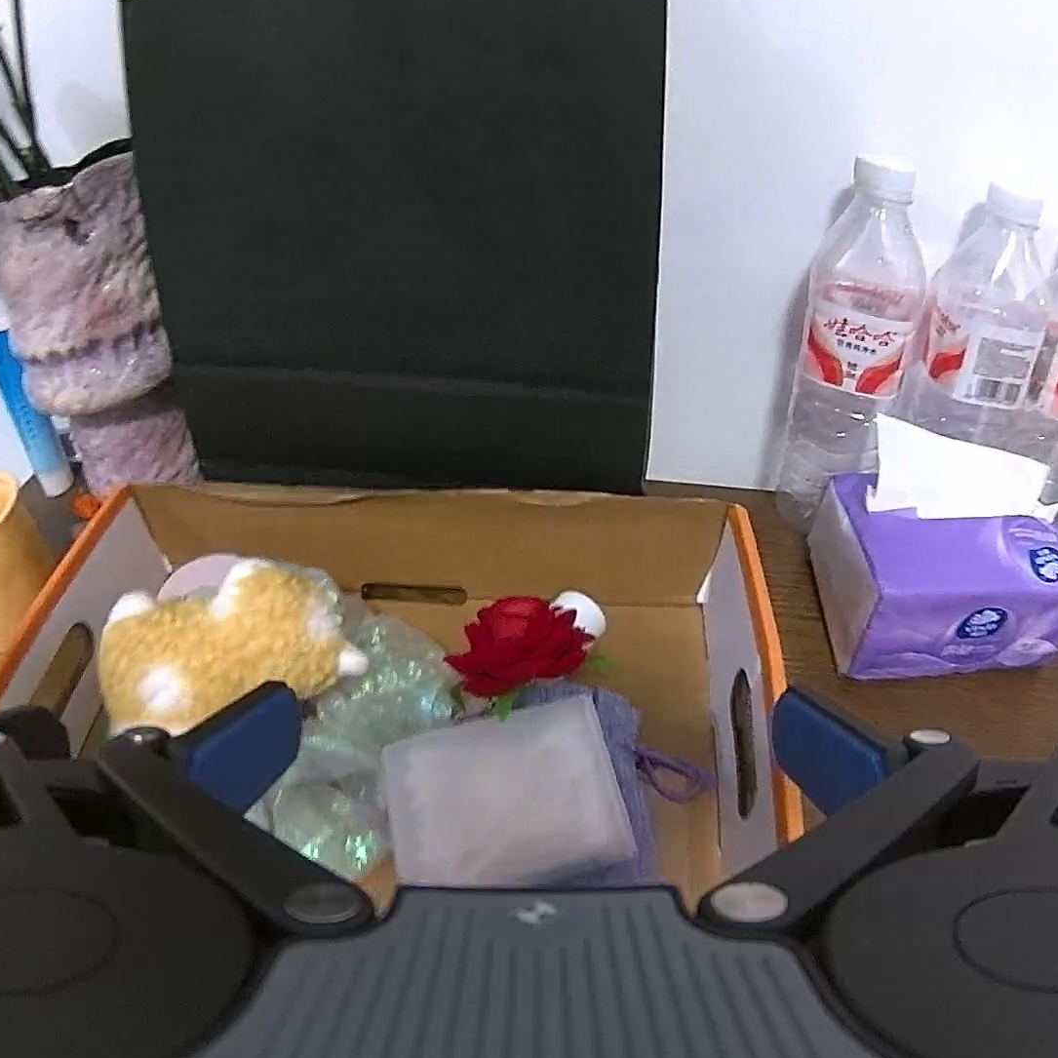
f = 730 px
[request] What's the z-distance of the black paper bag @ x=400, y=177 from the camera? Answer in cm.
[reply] 27.4 centimetres
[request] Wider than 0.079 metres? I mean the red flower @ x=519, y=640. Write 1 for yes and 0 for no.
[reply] 0
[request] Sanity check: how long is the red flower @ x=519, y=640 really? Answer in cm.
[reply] 5.5 centimetres
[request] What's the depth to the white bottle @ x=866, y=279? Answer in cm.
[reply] 32.8 centimetres
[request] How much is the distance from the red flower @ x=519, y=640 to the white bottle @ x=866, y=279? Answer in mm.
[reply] 247 millimetres
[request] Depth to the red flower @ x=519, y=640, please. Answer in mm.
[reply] 288 millimetres
